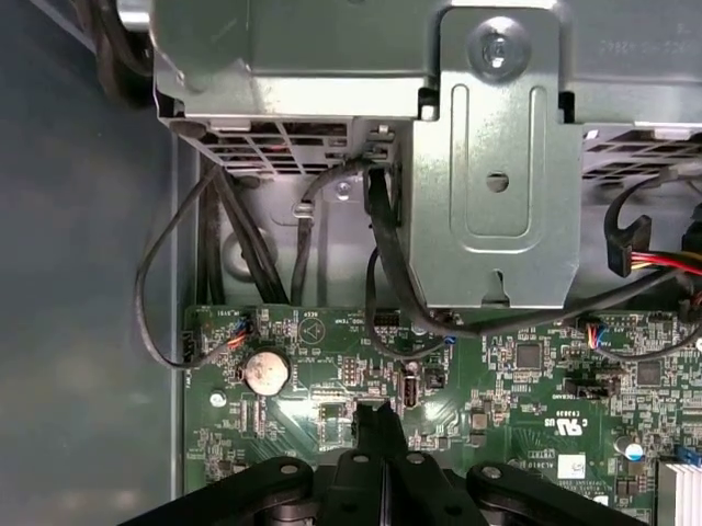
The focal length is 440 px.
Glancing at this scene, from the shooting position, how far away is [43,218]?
4.40 inches

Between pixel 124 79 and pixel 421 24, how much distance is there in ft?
0.296

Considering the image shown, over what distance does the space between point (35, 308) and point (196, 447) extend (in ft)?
0.396

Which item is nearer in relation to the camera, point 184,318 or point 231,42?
point 231,42

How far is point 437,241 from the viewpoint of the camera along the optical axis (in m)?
0.121

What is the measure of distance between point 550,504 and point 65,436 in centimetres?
12.8

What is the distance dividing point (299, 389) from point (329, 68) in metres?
0.141

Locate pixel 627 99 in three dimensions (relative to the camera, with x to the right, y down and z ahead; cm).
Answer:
(8.0, -4.9, 12.3)

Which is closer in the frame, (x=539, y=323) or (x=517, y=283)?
(x=517, y=283)

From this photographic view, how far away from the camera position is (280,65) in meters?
0.120

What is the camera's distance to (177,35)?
11.7 centimetres

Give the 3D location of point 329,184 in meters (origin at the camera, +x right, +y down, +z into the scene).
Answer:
(-0.009, -0.042, 0.213)

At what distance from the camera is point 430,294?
0.400ft

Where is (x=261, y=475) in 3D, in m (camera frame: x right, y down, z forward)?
(-0.021, 0.048, 0.102)

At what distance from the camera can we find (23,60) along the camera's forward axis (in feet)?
0.342

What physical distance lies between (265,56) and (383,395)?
15.0 cm

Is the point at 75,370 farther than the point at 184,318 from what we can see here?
No

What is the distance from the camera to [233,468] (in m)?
0.205

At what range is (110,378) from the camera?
0.147 meters

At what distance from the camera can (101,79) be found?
0.129 metres

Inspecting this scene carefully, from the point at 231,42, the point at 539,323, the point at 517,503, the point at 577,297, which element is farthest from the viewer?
the point at 577,297

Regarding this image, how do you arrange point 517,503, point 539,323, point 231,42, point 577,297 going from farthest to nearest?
1. point 577,297
2. point 539,323
3. point 231,42
4. point 517,503

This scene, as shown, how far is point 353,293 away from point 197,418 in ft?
0.312
